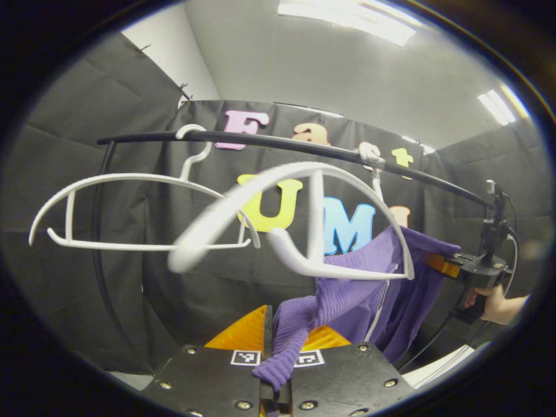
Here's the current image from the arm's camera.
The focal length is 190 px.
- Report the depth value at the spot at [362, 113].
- About 8.8 feet.
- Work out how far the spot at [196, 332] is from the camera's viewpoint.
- About 2.5 feet.
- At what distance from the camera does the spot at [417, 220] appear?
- About 3.4 feet.
